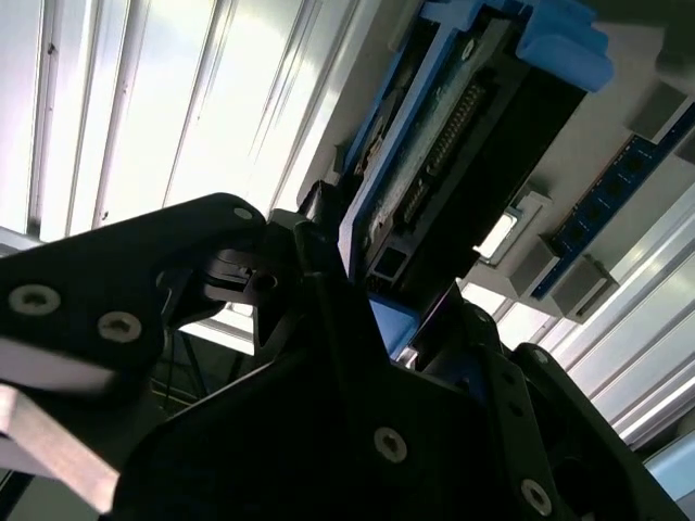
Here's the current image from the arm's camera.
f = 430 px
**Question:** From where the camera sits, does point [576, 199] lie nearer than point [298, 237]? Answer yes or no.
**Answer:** no

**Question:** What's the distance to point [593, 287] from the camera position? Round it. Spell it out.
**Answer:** twenty-six centimetres

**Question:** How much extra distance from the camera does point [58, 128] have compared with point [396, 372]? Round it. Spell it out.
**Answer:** seventeen centimetres

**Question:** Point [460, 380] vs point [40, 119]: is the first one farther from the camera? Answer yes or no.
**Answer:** no

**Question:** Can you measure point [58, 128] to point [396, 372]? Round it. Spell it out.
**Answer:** twenty-seven centimetres

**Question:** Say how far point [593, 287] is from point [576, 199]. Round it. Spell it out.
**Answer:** six centimetres

